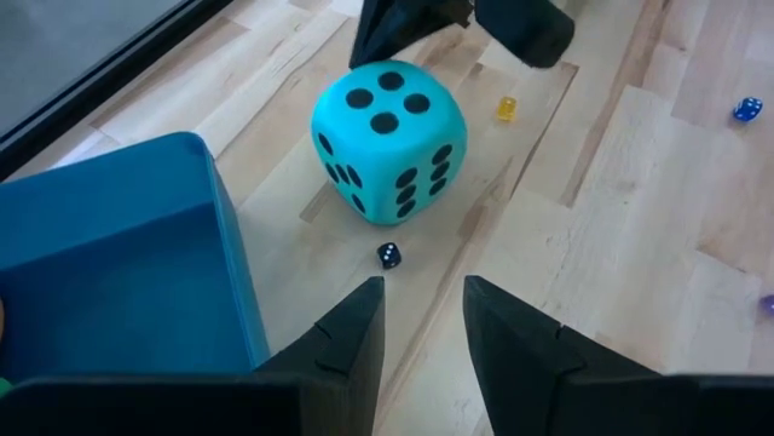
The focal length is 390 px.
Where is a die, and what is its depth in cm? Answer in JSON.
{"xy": [388, 121], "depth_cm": 23.5}
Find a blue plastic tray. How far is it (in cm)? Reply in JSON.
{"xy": [127, 294], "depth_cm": 26.8}
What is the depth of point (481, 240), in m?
0.285
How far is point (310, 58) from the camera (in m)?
0.379
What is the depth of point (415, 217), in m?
0.295
